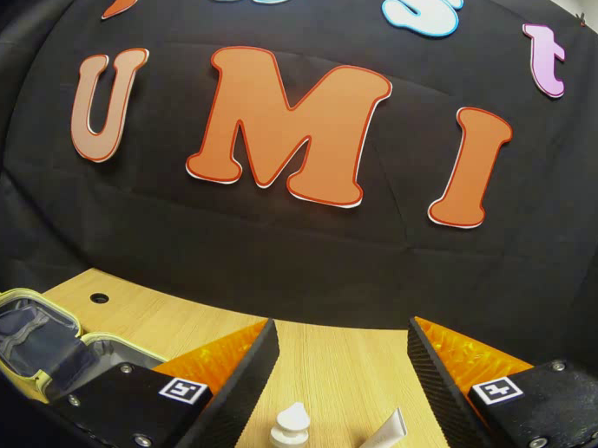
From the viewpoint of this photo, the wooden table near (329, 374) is nineteen inches away.
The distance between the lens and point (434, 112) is eighteen inches.
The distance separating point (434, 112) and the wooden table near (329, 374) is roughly twenty-five inches.
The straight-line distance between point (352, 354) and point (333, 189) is seventeen inches.
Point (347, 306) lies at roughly twenty-five inches from the camera.
